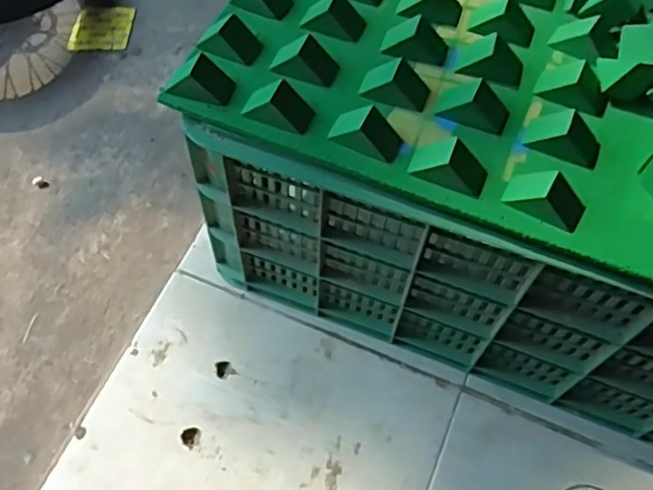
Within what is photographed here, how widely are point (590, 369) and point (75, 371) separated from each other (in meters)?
0.668

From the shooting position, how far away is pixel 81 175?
107.7cm

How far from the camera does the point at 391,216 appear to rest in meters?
0.579

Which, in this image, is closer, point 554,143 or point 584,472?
point 554,143

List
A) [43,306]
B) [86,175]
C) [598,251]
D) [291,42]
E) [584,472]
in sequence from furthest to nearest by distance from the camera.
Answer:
[86,175] → [43,306] → [584,472] → [291,42] → [598,251]

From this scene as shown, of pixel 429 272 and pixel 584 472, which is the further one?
pixel 584 472

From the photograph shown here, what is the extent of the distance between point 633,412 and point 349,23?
522 mm

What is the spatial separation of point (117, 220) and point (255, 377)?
16.13 inches

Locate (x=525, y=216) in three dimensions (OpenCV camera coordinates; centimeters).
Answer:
(15.9, -2.3, 52.3)

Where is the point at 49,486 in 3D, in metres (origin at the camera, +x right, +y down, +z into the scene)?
(-0.314, 0.274, 0.707)

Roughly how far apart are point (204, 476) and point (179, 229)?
41.1 centimetres

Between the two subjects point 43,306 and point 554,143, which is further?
point 43,306

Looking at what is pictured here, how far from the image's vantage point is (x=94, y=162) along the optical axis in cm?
109.1

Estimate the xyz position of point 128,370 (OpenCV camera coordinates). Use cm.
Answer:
(-24.3, 15.4, 77.0)

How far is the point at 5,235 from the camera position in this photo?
1025mm

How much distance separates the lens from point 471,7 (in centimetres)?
63.8

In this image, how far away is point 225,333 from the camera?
80.5 cm

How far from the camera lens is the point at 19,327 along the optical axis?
929mm

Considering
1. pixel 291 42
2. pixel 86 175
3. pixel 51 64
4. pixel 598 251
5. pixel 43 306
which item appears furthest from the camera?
pixel 51 64

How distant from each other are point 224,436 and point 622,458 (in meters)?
0.453

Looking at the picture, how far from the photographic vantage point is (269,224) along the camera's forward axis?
2.276 feet

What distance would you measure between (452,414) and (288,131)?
407mm

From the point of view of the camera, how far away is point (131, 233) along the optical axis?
100.7 centimetres
